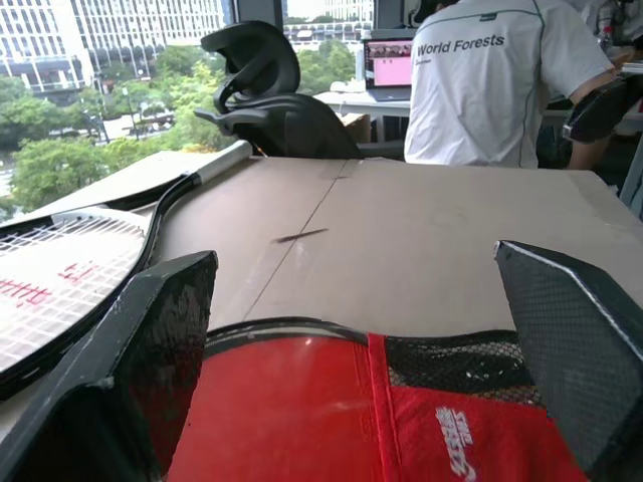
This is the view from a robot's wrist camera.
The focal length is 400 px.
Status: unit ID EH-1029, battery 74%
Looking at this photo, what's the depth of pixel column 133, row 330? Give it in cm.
6.1

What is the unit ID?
EH-1029

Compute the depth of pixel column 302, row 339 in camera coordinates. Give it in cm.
27.9

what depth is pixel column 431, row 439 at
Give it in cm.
20.5

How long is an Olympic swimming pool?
An Olympic swimming pool is 50 metres long.

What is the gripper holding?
Nothing; its jaws are open

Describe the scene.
A racket with a strung head and a red item with a black mesh panel lie on a brown cardboard surface in an office. Behind them are a black office chair, a laptop on a desk and a person in a white shirt seen from behind. Large windows look out on trees and buildings.

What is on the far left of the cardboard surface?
It is a racket with a black frame and white strings.

